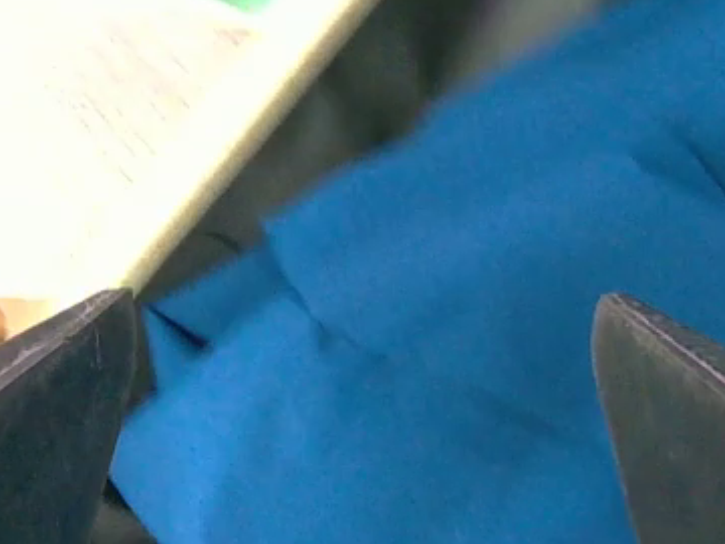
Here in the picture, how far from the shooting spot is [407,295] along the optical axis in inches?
8.59

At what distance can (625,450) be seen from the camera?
0.436 ft

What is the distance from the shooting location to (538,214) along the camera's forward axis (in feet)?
0.689

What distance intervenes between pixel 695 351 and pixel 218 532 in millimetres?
174

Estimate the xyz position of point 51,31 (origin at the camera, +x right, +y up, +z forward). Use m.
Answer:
(-0.165, 0.128, 0.412)

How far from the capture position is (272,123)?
0.246 metres

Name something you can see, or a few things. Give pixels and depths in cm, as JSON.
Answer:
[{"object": "blue garment", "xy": [645, 226], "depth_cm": 20.0}]

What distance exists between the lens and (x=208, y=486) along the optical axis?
24.3 cm

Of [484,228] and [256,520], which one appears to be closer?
[484,228]

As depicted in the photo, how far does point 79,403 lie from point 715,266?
0.152 metres

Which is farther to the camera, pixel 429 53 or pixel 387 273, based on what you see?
pixel 429 53

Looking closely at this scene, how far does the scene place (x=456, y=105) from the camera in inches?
9.64

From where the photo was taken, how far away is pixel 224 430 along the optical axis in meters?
0.239

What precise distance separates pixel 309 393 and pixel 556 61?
12.6 cm

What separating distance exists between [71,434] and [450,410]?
0.124 meters

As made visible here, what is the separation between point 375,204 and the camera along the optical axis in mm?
245

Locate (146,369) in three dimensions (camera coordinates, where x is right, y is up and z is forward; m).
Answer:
(-0.075, -0.033, 0.278)

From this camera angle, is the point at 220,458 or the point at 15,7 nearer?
the point at 220,458
